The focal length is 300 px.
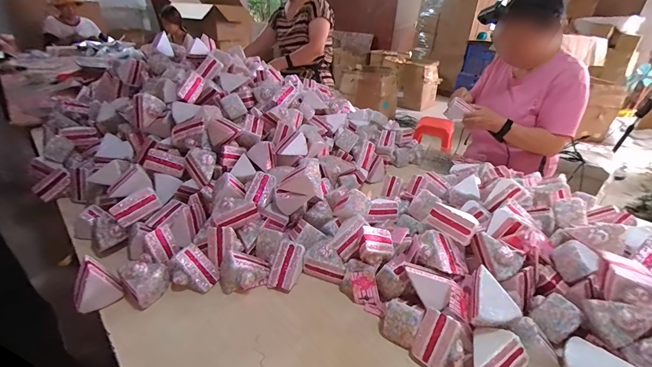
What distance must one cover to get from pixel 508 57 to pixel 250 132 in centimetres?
98.4

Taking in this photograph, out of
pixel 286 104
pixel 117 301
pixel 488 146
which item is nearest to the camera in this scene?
pixel 117 301

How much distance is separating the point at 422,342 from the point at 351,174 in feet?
1.588

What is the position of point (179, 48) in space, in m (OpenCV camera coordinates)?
(-0.514, -0.476, 1.068)

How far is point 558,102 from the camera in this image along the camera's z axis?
102.5 cm

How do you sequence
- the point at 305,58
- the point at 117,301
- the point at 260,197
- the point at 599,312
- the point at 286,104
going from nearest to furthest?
the point at 599,312 → the point at 117,301 → the point at 260,197 → the point at 286,104 → the point at 305,58

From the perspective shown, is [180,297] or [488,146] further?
[488,146]

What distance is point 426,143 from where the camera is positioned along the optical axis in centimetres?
260.2

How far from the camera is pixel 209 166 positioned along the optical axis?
28.09 inches

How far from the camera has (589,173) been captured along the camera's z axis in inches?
79.20

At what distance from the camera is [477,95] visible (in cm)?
128.2

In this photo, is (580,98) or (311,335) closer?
(311,335)

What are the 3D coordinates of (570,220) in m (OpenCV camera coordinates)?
(0.543, 0.083, 0.674)

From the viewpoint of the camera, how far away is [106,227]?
628 mm

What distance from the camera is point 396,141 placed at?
110.6 centimetres

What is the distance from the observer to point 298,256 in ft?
1.937

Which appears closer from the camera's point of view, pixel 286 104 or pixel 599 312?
pixel 599 312

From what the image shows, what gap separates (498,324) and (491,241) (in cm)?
15.0

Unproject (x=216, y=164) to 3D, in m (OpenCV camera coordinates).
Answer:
(-0.264, -0.046, 0.732)

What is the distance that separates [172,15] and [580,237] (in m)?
2.652

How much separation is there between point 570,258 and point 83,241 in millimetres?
996

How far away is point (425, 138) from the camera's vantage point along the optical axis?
2.584m

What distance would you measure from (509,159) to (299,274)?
38.34 inches
